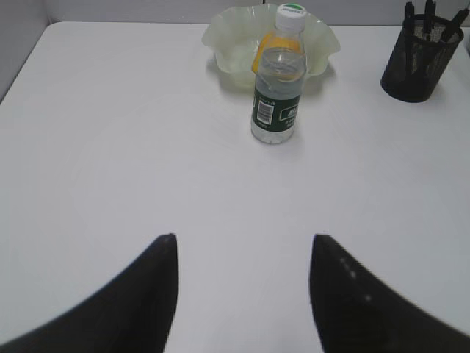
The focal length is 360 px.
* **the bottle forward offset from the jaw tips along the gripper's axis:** 32 cm.
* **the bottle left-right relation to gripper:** Right.
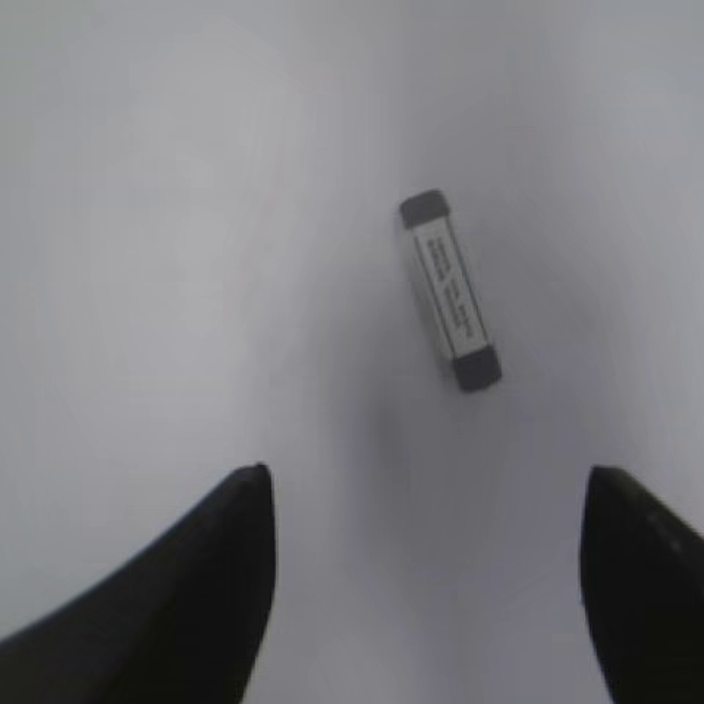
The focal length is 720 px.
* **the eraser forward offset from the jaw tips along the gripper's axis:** 12 cm.
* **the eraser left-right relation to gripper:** Right.
